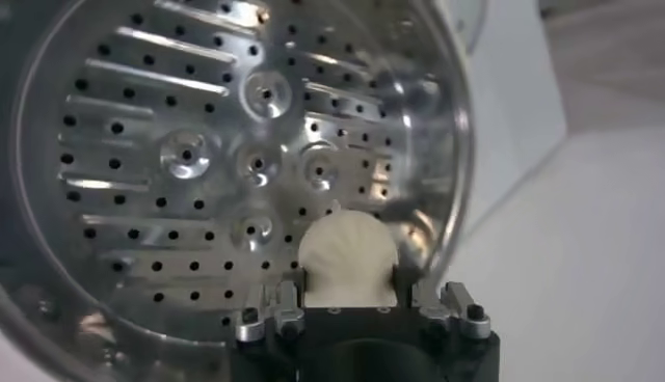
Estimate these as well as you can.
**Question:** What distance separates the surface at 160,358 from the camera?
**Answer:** Somewhere near 225 millimeters.

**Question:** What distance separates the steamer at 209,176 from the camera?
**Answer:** Somewhere near 246 millimeters.

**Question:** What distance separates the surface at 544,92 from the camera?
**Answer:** Somewhere near 608 millimeters.

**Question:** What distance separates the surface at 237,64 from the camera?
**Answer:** Somewhere near 244 millimeters.

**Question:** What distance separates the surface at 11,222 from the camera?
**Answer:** Somewhere near 191 millimeters.

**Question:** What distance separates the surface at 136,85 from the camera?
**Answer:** Somewhere near 217 millimeters.

